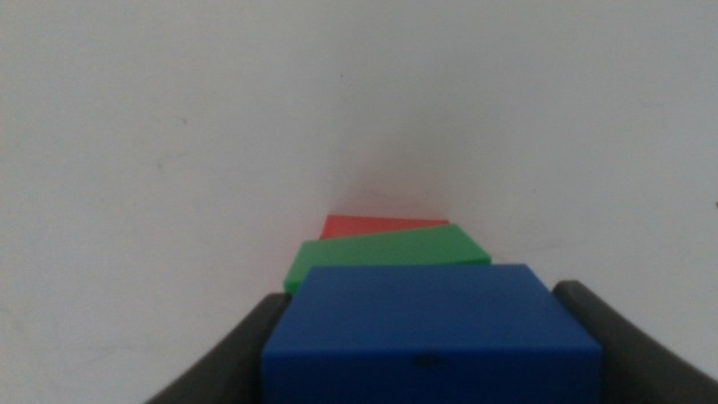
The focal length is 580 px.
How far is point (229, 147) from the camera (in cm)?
23.0
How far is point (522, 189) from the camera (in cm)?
24.4
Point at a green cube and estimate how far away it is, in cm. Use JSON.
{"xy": [437, 244], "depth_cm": 22.7}
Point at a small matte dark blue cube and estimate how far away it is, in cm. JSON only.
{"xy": [430, 339], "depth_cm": 10.1}
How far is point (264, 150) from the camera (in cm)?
23.1
